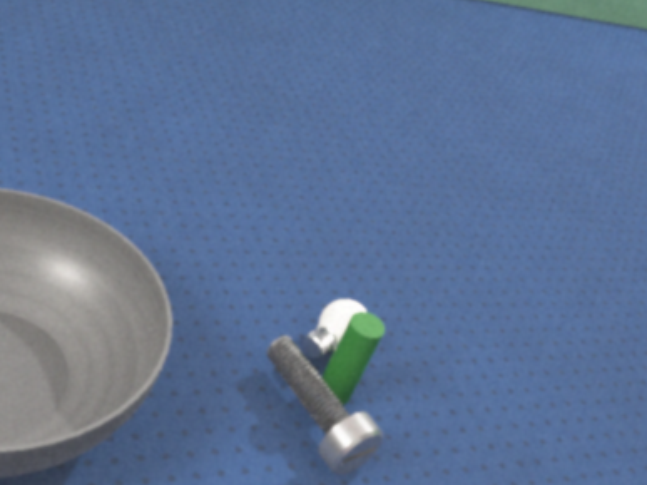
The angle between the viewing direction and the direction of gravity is 55 degrees.
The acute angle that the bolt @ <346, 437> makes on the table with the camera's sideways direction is 54 degrees.
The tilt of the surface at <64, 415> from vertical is 65 degrees.
